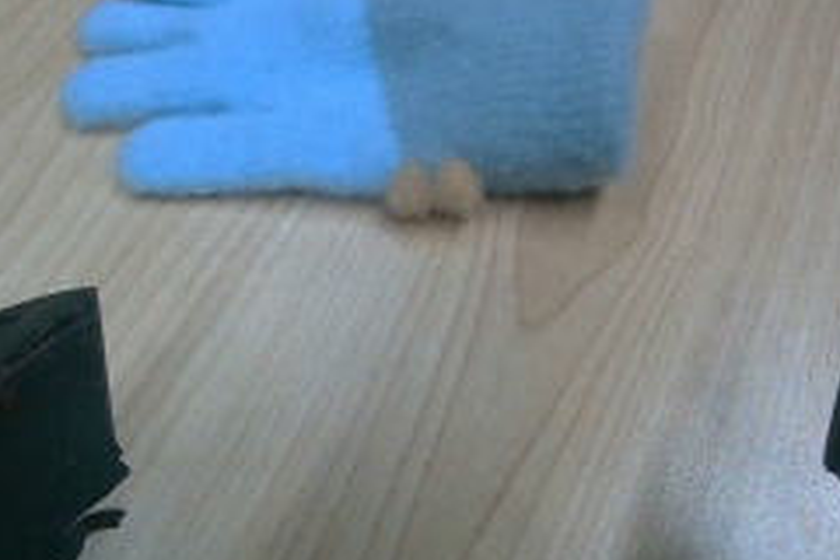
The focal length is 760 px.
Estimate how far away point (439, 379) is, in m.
0.13
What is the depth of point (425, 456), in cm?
12.6
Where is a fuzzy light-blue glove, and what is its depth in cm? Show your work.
Location: (309, 68)
Opposite edges: (89, 59), (635, 59)
Apparent span = 635 - 89 = 546 px
Actual span ≈ 12.1 cm
Distance from the camera = focal length * actual span / apparent span = 760 * 12.1 / 546 = 16.8 cm
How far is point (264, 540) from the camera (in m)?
0.12
